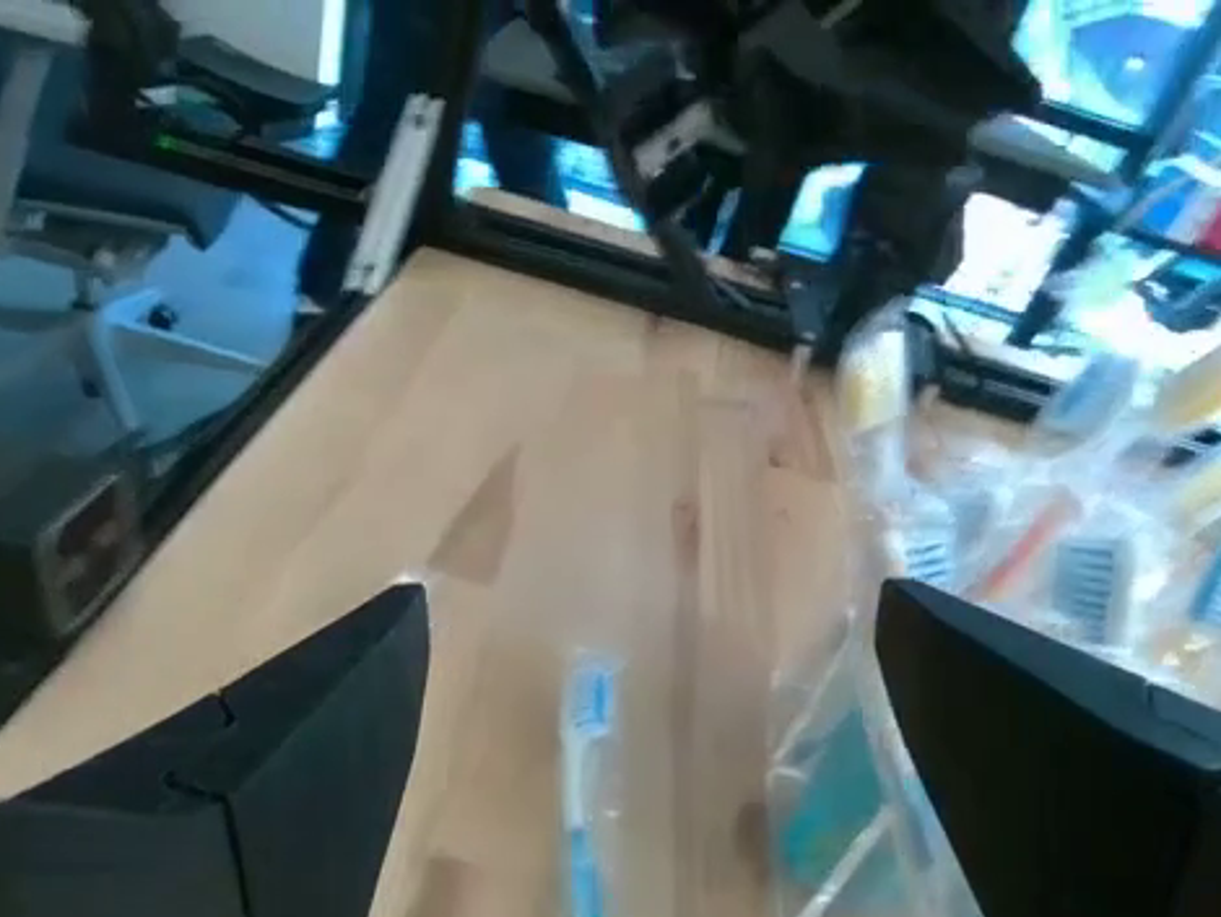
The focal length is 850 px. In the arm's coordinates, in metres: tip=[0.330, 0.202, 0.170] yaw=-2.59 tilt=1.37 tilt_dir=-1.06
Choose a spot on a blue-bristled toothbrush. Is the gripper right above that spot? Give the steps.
Blue-bristled toothbrush: at (1095, 575)
Where the gripper would land: below the image
Error right in the image: about 0.115 m
Error up in the image: about 0.069 m
Image right, in the arm's axes = (cos(yaw), sin(yaw)) = (cos(-2.59), sin(-2.59)) = (-0.852, -0.524)
Image up, in the arm's axes = (-sin(yaw), cos(yaw)) = (0.524, -0.852)
Move = error right * image right + error up * image up = 0.115 * (-0.852, -0.524) + 0.069 * (0.524, -0.852) = (-0.062, -0.119) m
New position = tip + move = (0.330, 0.202) + (-0.062, -0.119) = (0.268, 0.083) m
Length of the move = sqrt((-0.062)^2 + (-0.119)^2) = 0.134 m
Lined up (within 0.02 m)? 0.134 >= 0.02, so no
